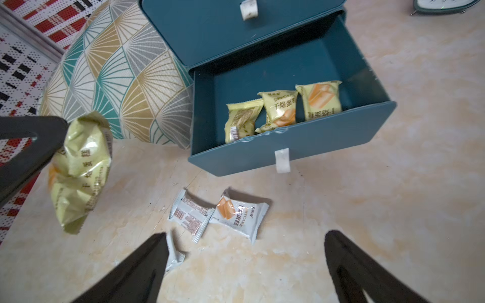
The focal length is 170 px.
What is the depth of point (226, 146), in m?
0.160
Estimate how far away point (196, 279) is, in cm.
25.5
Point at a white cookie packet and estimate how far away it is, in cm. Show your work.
Position in the image: (240, 215)
Endpoints: (217, 204), (260, 224)
Size in the image = √((260 - 217)² + (224 - 204)²) = 47 px
Physical size ≈ 7.2 cm
Distance = focal length · physical size / size in the image = 170 · 7.2 / 47 = 26.0 cm
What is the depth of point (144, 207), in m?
0.340
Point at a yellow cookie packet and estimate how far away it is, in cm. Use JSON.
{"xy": [280, 100], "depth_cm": 21.0}
